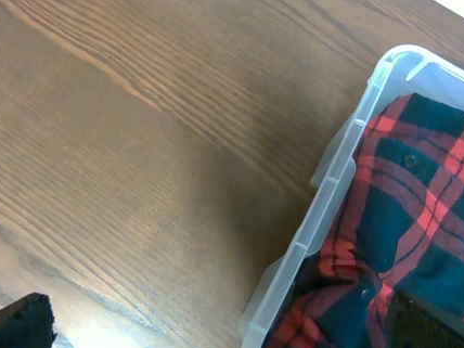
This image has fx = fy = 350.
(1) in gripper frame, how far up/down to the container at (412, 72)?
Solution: Up by 1.2 inches
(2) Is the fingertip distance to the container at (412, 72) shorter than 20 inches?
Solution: Yes
